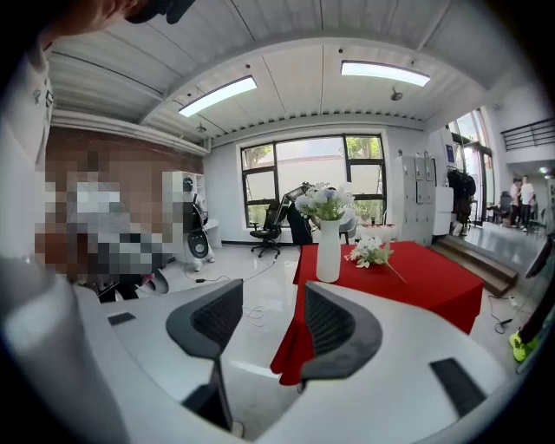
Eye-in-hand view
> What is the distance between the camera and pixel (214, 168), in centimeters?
331.0 cm
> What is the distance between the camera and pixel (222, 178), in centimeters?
329.9 cm
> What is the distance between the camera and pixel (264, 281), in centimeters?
178.0 cm
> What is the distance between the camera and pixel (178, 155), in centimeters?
256.5 cm
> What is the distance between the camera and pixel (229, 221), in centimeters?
342.7 cm
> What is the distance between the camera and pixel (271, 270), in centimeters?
205.9 cm
